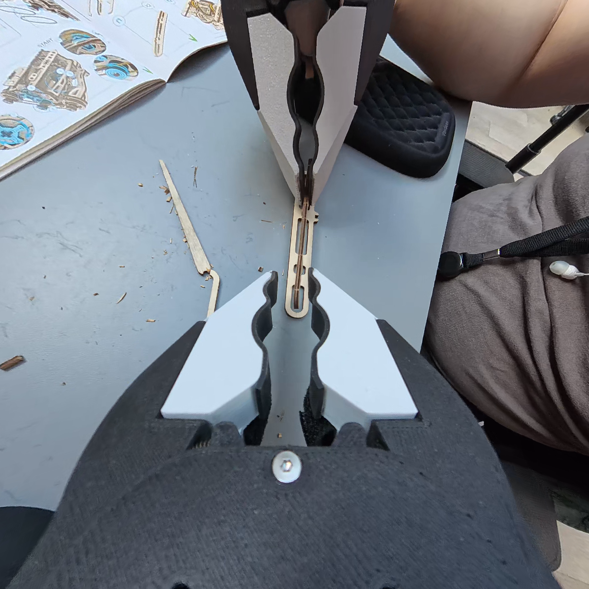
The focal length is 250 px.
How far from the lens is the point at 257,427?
0.483ft

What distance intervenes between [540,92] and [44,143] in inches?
18.71

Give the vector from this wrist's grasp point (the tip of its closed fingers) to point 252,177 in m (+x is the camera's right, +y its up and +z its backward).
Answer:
(-0.034, 0.082, -0.050)

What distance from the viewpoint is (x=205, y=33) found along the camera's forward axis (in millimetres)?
229

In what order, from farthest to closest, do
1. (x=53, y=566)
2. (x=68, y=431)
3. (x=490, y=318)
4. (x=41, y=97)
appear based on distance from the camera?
(x=490, y=318) > (x=41, y=97) > (x=68, y=431) > (x=53, y=566)

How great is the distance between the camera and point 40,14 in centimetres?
18.8

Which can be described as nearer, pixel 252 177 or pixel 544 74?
pixel 252 177

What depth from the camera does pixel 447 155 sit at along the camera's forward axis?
0.816 feet

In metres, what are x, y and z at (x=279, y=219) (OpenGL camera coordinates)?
(-0.012, 0.060, -0.196)

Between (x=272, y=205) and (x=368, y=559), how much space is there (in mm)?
198

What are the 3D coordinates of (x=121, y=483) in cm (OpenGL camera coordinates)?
(-3.6, -3.9, -5.1)

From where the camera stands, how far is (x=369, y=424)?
63mm

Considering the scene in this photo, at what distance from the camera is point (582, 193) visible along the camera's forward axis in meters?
0.225

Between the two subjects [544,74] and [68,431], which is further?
[544,74]

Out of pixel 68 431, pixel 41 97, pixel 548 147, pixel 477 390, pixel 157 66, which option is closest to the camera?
pixel 68 431

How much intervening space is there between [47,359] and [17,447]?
0.041m

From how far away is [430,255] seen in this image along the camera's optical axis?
0.222 m

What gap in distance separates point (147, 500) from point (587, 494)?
539 millimetres

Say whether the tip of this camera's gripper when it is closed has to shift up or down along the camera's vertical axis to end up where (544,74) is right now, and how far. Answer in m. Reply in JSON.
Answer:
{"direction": "up", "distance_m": 0.219}

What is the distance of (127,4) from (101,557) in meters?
0.358

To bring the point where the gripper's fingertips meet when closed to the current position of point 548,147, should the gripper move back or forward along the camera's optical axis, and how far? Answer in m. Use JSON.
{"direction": "forward", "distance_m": 1.593}

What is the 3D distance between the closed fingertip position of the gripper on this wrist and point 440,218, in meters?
0.176

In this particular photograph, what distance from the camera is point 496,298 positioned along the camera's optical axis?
25.9 cm

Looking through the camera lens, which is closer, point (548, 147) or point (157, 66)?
point (157, 66)

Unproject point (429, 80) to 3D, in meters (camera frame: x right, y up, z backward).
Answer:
(0.168, 0.268, -0.309)

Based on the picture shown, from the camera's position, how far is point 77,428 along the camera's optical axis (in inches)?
5.03

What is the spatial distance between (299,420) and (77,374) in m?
0.128
